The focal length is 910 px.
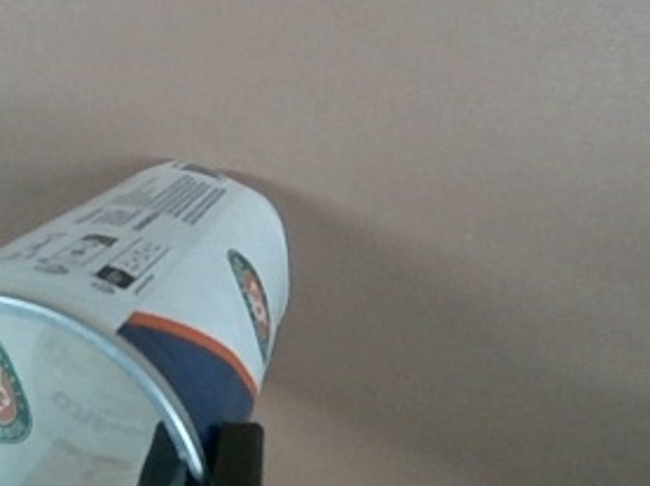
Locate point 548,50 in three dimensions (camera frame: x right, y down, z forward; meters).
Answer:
(0.081, -0.071, 0.332)

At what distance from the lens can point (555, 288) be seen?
349 millimetres

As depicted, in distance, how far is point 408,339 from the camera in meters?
0.35

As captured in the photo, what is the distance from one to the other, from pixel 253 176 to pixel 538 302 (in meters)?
0.12

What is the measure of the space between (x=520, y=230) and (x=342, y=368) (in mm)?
85

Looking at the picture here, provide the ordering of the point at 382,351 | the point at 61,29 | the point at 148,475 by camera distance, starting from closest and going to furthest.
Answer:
the point at 148,475
the point at 61,29
the point at 382,351

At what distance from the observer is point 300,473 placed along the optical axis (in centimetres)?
36.4

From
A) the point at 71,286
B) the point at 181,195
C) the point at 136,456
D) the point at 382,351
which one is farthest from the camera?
the point at 382,351

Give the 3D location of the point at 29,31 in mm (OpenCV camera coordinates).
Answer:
(-112, -80, 332)

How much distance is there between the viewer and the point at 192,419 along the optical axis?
0.16 m

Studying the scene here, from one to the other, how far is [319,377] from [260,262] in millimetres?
106

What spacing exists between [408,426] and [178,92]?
0.16 metres

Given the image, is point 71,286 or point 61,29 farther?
point 61,29

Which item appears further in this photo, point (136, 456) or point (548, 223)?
point (548, 223)

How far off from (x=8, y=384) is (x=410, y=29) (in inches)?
7.62

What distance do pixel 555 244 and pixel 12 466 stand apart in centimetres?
21.5

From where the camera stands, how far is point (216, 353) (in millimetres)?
183

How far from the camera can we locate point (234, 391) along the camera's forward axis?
18.6cm

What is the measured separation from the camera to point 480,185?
0.34m

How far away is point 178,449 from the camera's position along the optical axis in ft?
0.48

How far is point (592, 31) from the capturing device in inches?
13.02

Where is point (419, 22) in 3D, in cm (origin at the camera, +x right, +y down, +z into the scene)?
(3.4, -8.1, 33.0)

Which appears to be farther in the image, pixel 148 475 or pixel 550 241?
pixel 550 241
